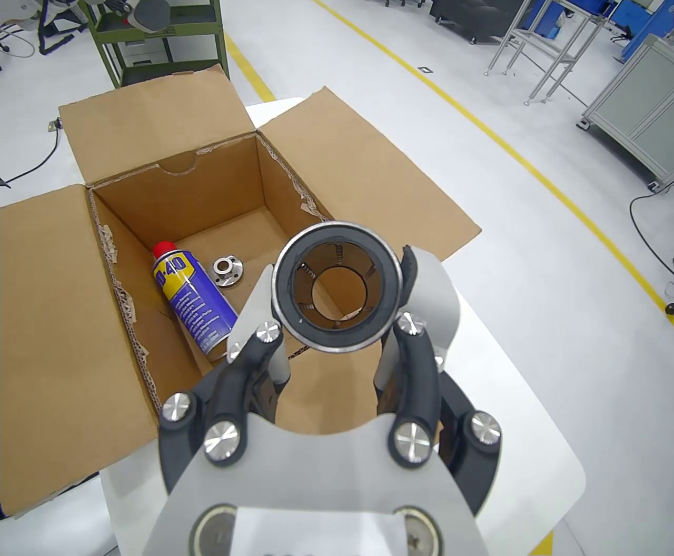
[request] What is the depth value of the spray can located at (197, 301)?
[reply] roughly 327 mm
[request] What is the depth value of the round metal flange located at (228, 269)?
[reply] roughly 396 mm
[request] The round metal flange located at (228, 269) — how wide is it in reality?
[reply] roughly 43 mm
